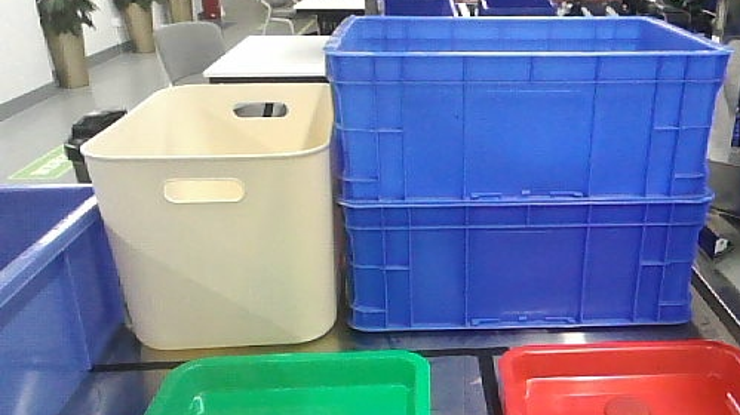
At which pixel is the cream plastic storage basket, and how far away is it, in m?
(218, 211), 0.753 m
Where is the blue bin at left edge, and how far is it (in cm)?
(64, 317), 72.6 cm
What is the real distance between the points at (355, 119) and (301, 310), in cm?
21.9
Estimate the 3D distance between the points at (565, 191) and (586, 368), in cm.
19.5
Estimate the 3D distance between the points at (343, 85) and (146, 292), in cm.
31.5
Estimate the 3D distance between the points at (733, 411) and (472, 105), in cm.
41.2
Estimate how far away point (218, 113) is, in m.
1.06
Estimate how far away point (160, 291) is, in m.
0.80
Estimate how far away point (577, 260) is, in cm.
83.9
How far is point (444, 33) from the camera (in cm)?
101.7
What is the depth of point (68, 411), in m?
0.73
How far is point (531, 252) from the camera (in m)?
0.84
